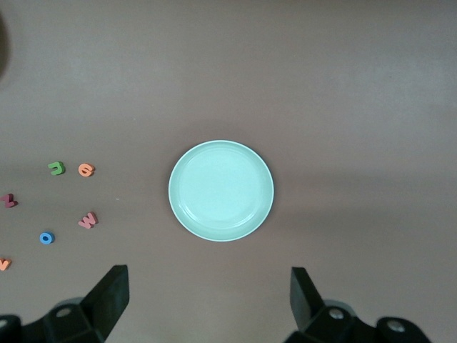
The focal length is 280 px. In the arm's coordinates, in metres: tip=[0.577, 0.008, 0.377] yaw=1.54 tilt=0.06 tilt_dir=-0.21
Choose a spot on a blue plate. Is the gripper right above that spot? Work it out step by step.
Blue plate: pixel (221, 191)
Going straight down, the gripper lands at: (224, 169)
Offset right in the image ≈ -0.007 m
Offset up in the image ≈ -0.044 m
Image right, in the arm's axes = (cos(yaw), sin(yaw)) = (cos(1.54), sin(1.54)) = (0.031, 1.000)
Image up, in the arm's axes = (-sin(yaw), cos(yaw)) = (-1.000, 0.031)
Move = offset right · image right + offset up · image up = -0.007 · (0.031, 1.000) + (-0.044) · (-1.000, 0.031) = (0.044, -0.008) m
Target = tip + move = (0.577, 0.008) + (0.044, -0.008) = (0.621, 0.000) m
Distance to move = √(0.044² + (-0.008)²) = 0.045 m
Lined up (within 0.02 m)? 0.045 ≥ 0.02, so no
